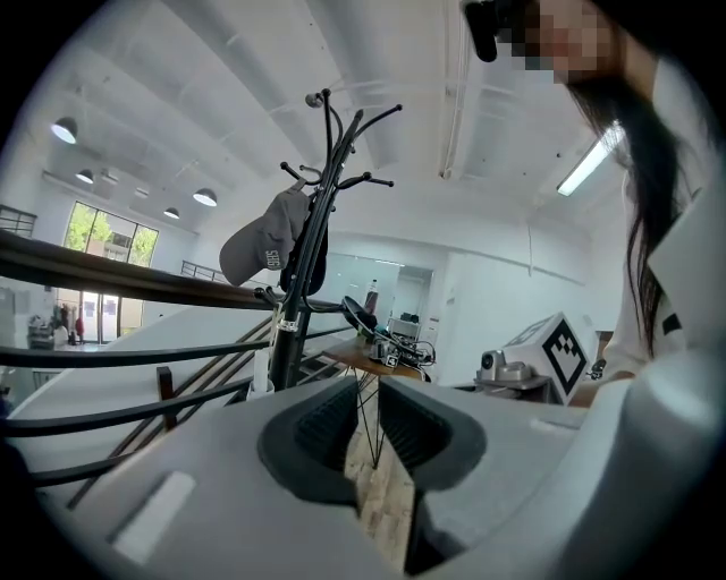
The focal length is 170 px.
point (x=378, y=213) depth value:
2.6 meters
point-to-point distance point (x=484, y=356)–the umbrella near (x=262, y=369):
0.4 meters
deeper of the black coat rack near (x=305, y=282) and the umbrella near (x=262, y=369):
The black coat rack
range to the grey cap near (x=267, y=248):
0.3 meters
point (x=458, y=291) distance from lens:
2.4 meters
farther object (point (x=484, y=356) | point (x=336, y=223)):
Point (x=336, y=223)
